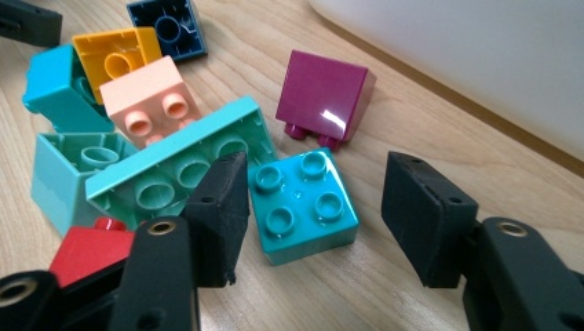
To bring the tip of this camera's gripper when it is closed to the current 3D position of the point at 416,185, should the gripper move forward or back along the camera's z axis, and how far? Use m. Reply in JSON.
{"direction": "back", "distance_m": 0.033}

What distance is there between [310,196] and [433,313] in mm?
55

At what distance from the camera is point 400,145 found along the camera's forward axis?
0.129m

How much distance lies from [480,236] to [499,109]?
0.073 m

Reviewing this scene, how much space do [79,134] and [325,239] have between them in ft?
0.361

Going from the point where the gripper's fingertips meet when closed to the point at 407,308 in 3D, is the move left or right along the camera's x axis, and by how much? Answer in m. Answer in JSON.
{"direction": "right", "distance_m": 0.029}

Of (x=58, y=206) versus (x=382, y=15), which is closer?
(x=58, y=206)

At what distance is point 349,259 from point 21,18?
0.218 metres

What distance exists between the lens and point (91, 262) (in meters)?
0.082

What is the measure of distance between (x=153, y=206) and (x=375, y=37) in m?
0.124

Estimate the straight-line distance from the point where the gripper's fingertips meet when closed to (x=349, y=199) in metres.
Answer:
0.018

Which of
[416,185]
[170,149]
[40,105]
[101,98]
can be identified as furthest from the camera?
[101,98]

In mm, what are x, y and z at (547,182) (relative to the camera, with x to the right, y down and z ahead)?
(98, 6, 113)

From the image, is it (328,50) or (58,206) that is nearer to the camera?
(58,206)

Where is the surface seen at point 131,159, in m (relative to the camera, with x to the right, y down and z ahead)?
(-0.054, -0.002, 0.101)

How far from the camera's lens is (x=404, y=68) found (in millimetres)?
150

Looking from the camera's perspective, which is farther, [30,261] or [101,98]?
[101,98]

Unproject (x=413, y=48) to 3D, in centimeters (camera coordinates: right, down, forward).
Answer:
(5.3, -5.1, 12.8)

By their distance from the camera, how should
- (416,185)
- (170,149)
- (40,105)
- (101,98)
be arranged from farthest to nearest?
(101,98), (40,105), (170,149), (416,185)

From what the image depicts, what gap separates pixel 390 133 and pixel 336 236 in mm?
59

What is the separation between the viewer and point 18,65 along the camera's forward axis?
18.9 centimetres

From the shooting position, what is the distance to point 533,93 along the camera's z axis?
0.101 m

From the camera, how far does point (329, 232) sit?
94 millimetres

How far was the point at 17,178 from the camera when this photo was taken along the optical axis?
0.469 ft

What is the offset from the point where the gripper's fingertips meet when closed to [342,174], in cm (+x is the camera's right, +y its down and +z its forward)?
(1.3, -0.5, 1.3)

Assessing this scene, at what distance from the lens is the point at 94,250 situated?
8.6 centimetres

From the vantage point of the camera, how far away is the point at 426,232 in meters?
0.074
